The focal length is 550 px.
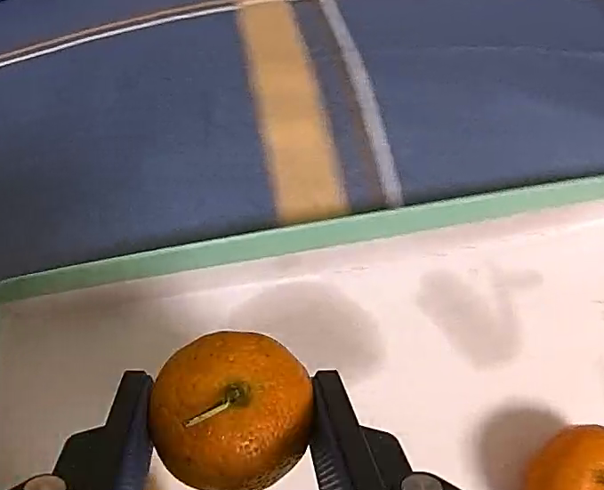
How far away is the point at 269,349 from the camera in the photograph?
0.107 m

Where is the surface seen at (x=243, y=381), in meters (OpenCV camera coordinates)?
(-0.011, 0.026, 0.099)

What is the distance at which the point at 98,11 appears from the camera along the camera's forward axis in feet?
0.909

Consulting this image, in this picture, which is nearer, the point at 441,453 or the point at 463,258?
the point at 441,453

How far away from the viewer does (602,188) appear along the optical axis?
189 millimetres

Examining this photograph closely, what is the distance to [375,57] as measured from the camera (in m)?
0.244

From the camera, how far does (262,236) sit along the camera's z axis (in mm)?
180

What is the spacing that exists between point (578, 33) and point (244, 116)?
0.626 ft

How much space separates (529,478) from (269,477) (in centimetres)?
10.2

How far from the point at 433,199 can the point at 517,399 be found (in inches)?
3.28

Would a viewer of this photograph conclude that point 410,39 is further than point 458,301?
Yes

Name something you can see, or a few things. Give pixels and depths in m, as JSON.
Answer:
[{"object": "tray", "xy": [317, 227], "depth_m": 0.180}, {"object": "orange", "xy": [233, 423], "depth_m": 0.094}]

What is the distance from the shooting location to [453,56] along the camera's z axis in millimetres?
245

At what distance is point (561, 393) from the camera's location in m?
0.179

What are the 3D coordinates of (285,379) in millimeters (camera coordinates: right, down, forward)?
(-3, 26, 102)

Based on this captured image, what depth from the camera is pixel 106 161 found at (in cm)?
22.6

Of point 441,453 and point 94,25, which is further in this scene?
point 94,25

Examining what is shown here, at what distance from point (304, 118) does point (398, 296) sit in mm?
85
